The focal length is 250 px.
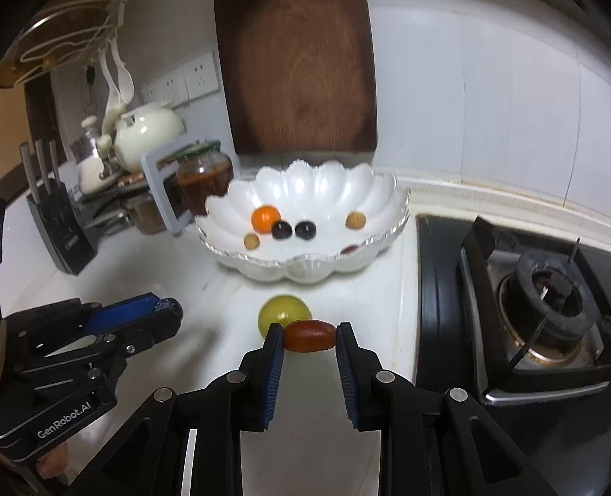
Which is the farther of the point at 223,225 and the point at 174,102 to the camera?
the point at 174,102

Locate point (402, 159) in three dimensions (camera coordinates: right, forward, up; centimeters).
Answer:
(16.7, 38.7, 15.5)

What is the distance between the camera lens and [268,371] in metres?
0.081

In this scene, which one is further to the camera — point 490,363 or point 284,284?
point 284,284

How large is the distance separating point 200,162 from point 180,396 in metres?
0.368

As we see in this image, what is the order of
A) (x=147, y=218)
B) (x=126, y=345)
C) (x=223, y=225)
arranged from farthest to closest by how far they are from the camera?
(x=147, y=218) > (x=223, y=225) > (x=126, y=345)

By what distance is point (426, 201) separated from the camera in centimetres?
39.9

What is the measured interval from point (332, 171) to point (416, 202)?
0.521 ft

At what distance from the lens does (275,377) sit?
8.9 cm

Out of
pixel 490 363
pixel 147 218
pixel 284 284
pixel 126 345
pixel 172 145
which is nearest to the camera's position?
pixel 126 345

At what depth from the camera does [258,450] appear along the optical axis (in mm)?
138

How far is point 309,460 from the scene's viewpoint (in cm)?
12.9

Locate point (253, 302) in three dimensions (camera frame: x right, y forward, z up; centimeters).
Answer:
(-5.9, 26.9, -6.1)

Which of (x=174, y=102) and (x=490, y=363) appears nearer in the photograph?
(x=490, y=363)

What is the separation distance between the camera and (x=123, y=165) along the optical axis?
0.385 meters

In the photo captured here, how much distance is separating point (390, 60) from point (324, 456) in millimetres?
487

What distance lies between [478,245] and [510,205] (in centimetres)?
22.8

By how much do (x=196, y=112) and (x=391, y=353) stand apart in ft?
1.847

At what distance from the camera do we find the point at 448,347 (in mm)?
184

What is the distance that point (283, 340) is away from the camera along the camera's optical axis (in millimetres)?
119

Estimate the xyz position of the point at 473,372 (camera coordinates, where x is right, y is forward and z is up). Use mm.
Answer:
(145, 157, -104)

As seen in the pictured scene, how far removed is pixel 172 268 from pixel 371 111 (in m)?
0.388

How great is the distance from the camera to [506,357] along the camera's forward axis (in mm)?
117
